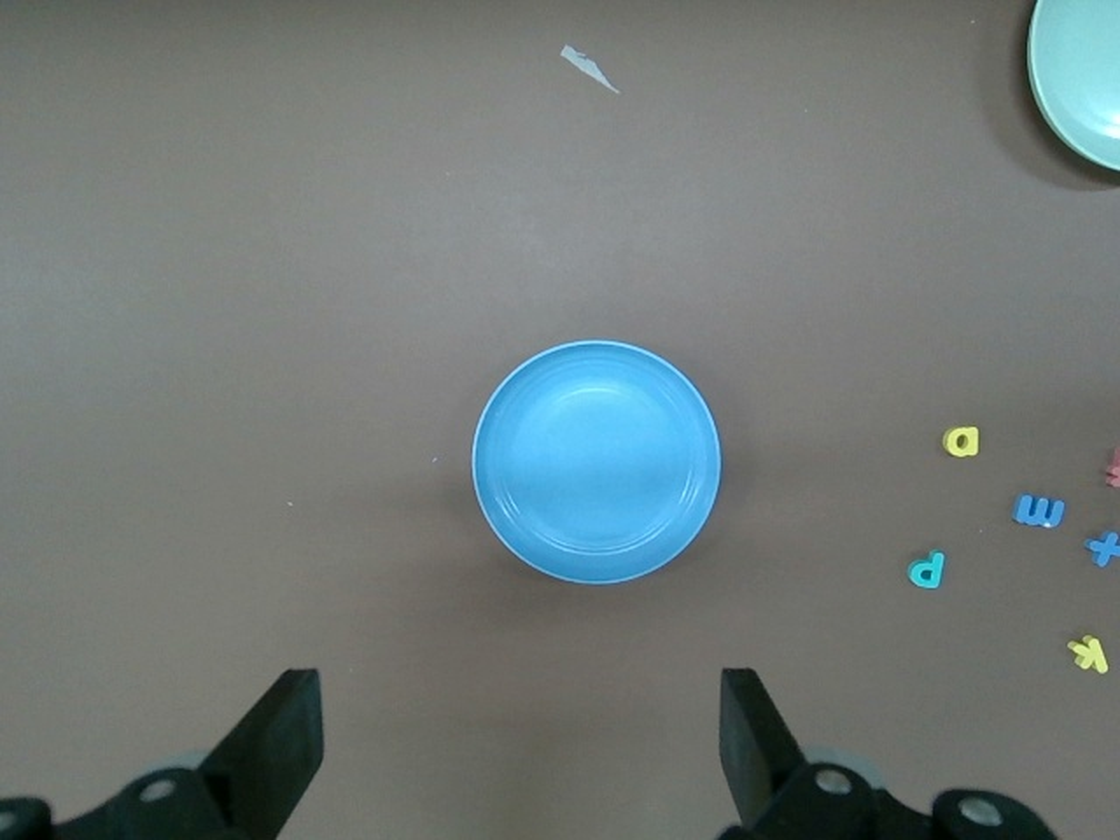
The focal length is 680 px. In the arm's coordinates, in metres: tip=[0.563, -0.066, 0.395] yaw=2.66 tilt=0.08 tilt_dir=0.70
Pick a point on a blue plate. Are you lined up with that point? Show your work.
Blue plate: at (597, 441)
Going straight down, the gripper lands at: (567, 425)
Error right in the picture: about 0.024 m
Error up in the picture: about -0.013 m
Picture right, in the arm's axes = (cos(yaw), sin(yaw)) = (cos(2.66), sin(2.66)) = (-0.886, 0.463)
Picture up, in the arm's axes = (-sin(yaw), cos(yaw)) = (-0.463, -0.886)
Move = error right * picture right + error up * picture up = 0.024 * (-0.886, 0.463) + (-0.013) * (-0.463, -0.886) = (-0.015, 0.023) m
Goal = tip + move = (0.563, -0.066) + (-0.015, 0.023) = (0.548, -0.043) m
Distance to move = sqrt((-0.015)^2 + 0.023^2) = 0.027 m
Lined up (within 0.02 m)? 0.027 >= 0.02, so no
